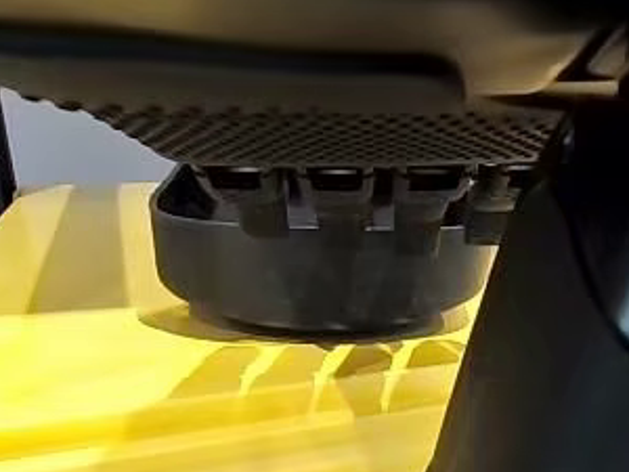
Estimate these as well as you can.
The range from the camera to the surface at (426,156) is nine centimetres.
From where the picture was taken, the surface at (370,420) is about sixteen centimetres away.
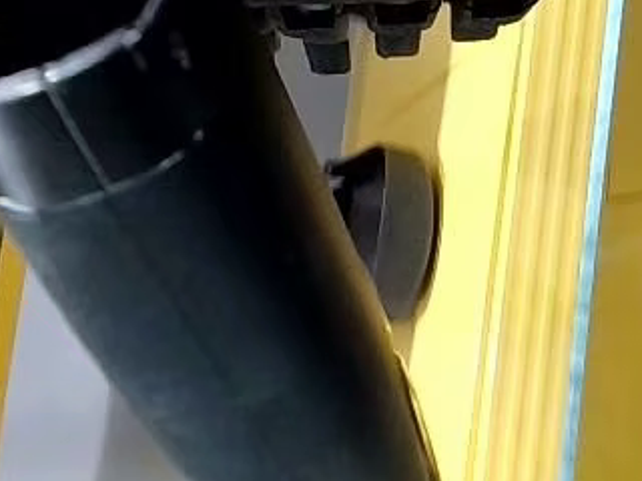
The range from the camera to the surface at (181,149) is six centimetres.
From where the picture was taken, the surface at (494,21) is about eleven centimetres away.
